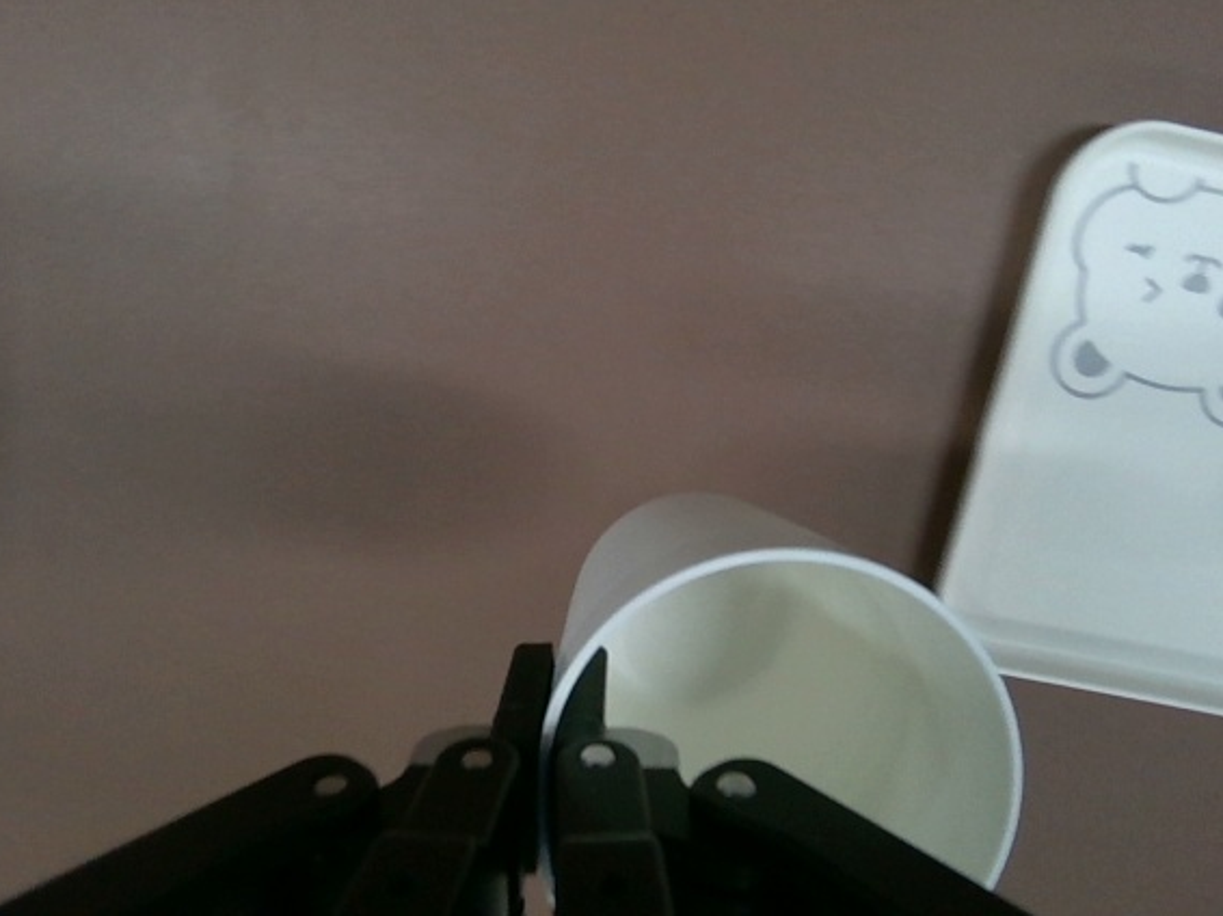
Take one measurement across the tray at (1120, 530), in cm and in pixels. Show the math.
Actual size: about 22.2 cm
Edges: (1107, 691), (1213, 135)
Size in pixels = sqrt((1213 - 1107)^2 + (691 - 135)^2) = 566 px
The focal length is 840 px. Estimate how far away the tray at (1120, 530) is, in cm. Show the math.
Distance = focal length * actual size / size in pixels = 840 * 22.2 / 566 = 32.9 cm
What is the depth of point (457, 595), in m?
0.349
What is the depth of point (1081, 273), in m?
0.319
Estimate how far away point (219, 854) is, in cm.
9.6
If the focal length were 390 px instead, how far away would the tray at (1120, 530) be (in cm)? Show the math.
Distance = focal length * actual size / size in pixels = 390 * 22.2 / 566 = 15.3 cm
